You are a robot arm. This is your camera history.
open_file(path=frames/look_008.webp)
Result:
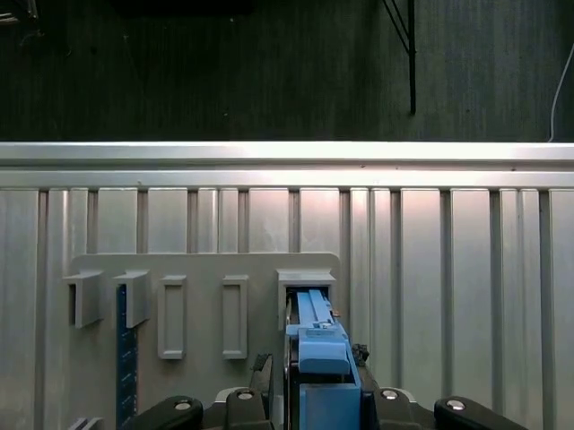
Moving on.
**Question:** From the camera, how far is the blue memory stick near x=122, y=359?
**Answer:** about 24.4 centimeters

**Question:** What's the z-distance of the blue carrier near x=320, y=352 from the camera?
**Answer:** about 11.7 centimeters

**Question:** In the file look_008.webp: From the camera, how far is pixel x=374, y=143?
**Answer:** about 27.8 centimeters

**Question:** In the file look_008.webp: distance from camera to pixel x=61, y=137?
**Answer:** about 109.8 centimeters

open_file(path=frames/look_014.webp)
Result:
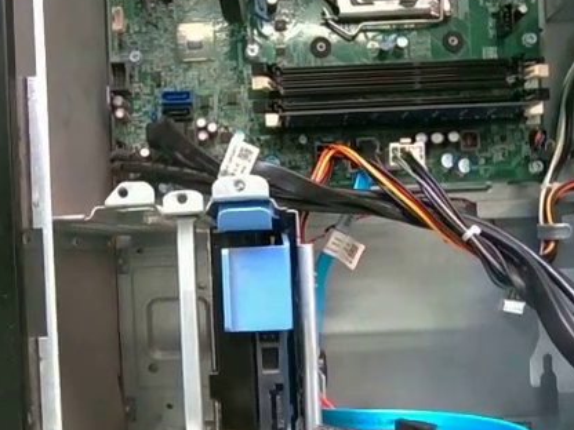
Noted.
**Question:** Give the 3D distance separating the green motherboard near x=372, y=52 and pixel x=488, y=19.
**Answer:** about 7.0 centimeters

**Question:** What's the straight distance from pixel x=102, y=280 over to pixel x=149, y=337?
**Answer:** about 5.2 centimeters

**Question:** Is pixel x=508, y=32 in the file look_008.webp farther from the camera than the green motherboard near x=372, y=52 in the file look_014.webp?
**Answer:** yes

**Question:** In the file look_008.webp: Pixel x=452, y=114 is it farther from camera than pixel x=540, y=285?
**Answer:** yes

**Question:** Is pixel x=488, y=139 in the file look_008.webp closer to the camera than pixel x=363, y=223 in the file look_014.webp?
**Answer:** no

